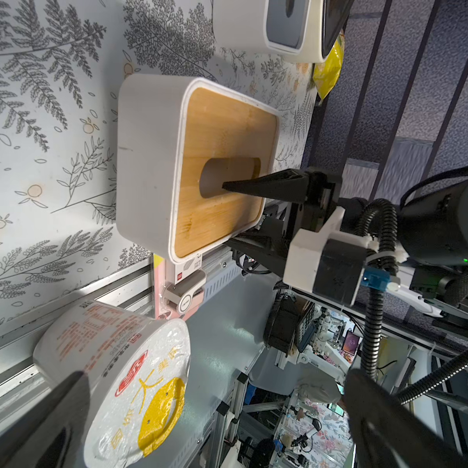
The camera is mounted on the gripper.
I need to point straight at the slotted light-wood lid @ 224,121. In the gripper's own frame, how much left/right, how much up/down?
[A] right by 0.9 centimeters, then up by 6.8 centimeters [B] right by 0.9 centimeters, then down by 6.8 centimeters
A
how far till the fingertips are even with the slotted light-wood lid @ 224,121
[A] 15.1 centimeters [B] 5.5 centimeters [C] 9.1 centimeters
A
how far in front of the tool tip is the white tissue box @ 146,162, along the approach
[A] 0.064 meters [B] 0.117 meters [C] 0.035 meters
B
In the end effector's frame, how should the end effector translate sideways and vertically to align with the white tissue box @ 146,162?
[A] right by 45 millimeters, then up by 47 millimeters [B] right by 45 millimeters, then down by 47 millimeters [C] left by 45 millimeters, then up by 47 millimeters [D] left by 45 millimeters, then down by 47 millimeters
C
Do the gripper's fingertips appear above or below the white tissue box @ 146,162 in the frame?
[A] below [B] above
A
